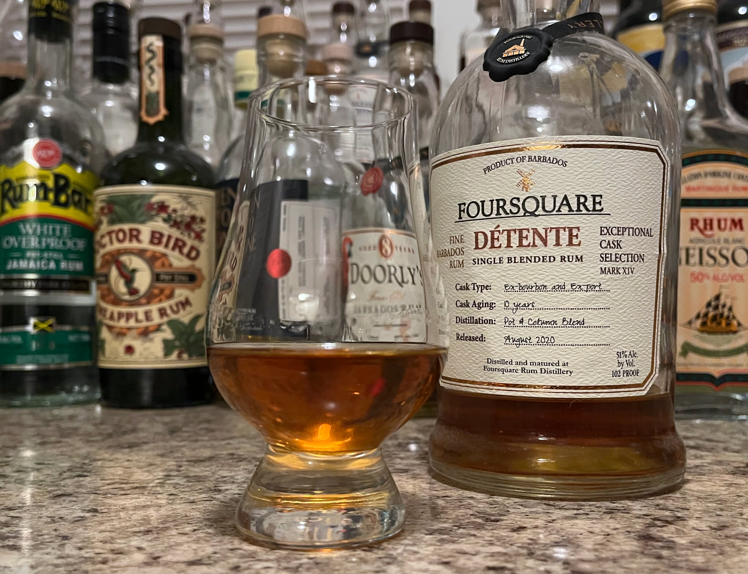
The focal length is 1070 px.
From the image, the width of the glencairn glass is estimated at 5.8 centimeters.
The vector from the glass foot seen at (320, 501) to the glencairn glass seen at (326, 308) has a length of 5.5 centimeters.
The glass foot appears at a camera distance of 26.1 centimeters.
